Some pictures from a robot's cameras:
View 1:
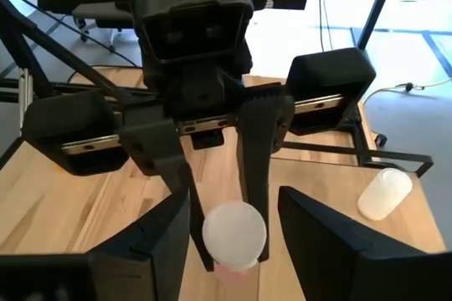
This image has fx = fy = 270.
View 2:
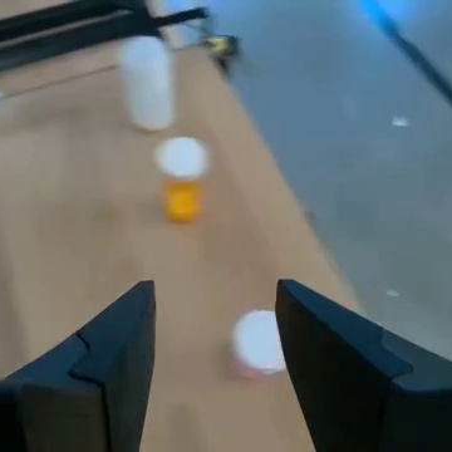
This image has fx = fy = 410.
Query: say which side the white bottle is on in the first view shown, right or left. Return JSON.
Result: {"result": "right"}
